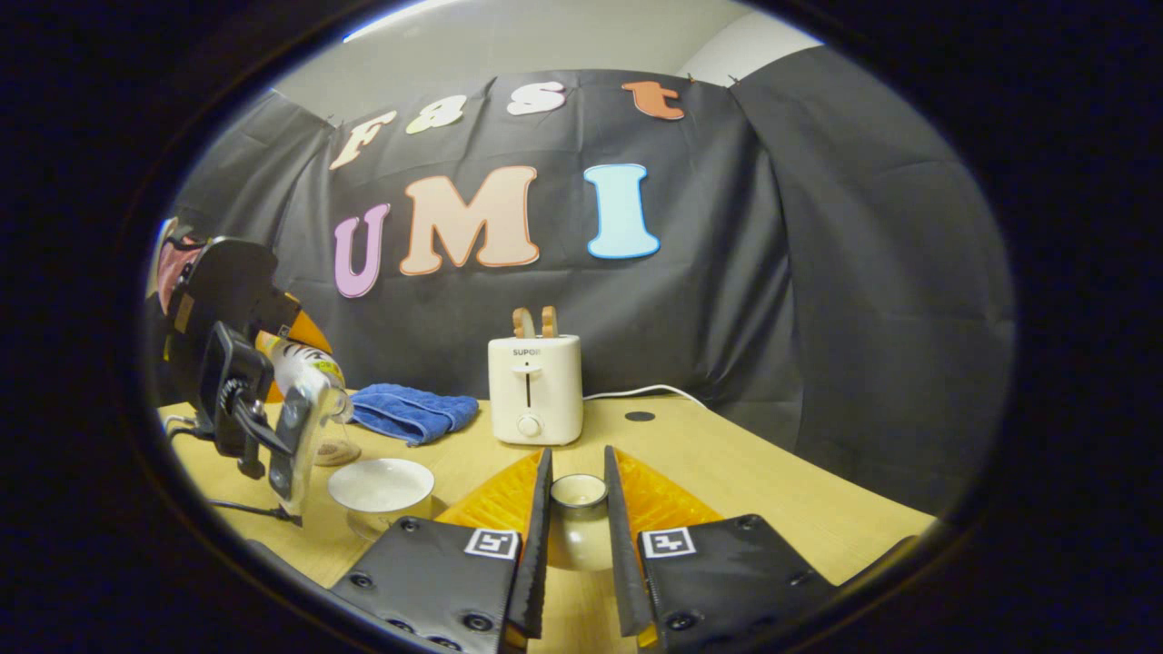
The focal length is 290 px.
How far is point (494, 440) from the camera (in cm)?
44.4
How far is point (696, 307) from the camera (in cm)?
67.7
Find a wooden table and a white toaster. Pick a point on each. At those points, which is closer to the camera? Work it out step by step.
Wooden table: at (728, 473), depth ≈ 29.1 cm
White toaster: at (534, 389), depth ≈ 42.0 cm
Comparison: 29.1 < 42.0
Answer: wooden table
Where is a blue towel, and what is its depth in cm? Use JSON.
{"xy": [410, 411], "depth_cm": 43.0}
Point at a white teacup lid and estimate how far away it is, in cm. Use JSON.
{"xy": [580, 523], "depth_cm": 9.8}
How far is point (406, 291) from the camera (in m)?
0.704
